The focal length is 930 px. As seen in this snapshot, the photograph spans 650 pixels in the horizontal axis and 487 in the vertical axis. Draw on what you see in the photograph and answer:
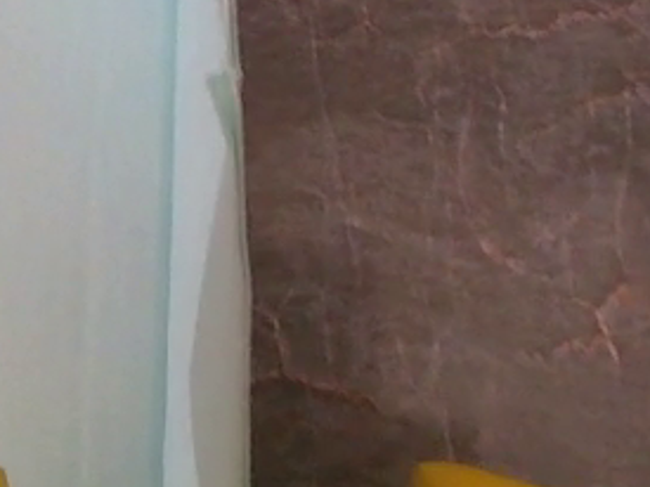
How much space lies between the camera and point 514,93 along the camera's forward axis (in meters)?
0.132

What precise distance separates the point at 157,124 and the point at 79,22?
1.9 cm

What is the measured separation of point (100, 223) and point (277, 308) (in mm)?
27

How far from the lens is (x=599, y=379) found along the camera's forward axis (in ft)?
0.425

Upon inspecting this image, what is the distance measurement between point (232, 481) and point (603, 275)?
57 mm

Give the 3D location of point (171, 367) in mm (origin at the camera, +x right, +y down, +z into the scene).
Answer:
(-21, 17, 124)

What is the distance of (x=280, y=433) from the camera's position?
12.6 cm

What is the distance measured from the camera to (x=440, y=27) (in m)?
0.133

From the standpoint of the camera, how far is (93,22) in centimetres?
12.9

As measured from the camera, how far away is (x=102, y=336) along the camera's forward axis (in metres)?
0.125

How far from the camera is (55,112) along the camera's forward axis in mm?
127

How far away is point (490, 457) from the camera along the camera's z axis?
0.128m

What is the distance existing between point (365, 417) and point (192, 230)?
34mm

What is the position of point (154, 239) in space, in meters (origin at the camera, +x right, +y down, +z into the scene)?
(-0.024, -0.001, 0.126)

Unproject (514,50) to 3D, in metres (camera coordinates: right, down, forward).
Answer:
(0.026, -0.027, 0.133)

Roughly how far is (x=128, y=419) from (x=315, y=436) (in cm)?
2.5

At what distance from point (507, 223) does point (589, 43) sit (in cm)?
2.9

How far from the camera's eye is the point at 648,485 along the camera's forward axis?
0.422 feet
